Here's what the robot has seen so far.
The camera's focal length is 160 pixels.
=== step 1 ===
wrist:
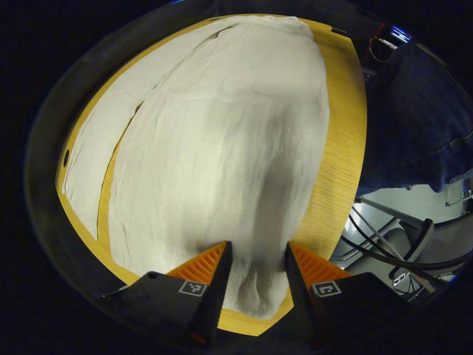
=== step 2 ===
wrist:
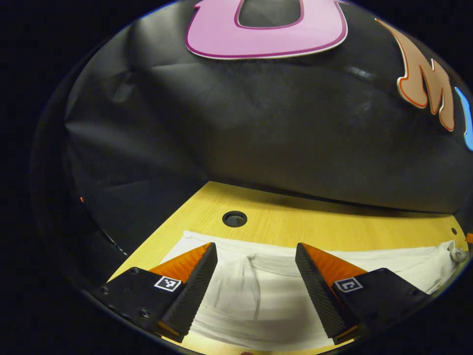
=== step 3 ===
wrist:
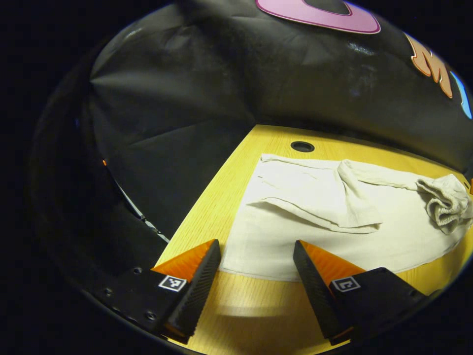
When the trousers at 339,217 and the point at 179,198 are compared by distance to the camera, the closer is the trousers at 339,217.
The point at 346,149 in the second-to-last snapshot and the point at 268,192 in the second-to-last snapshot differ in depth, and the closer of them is the point at 346,149 in the second-to-last snapshot.
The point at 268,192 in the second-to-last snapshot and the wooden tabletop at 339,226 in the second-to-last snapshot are 8.3in apart.
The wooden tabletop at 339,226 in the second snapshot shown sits 11.0in from the camera.
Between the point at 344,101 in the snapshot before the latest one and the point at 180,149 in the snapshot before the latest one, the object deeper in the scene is the point at 180,149 in the snapshot before the latest one.
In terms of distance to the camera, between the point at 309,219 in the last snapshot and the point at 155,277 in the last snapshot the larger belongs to the point at 309,219 in the last snapshot.
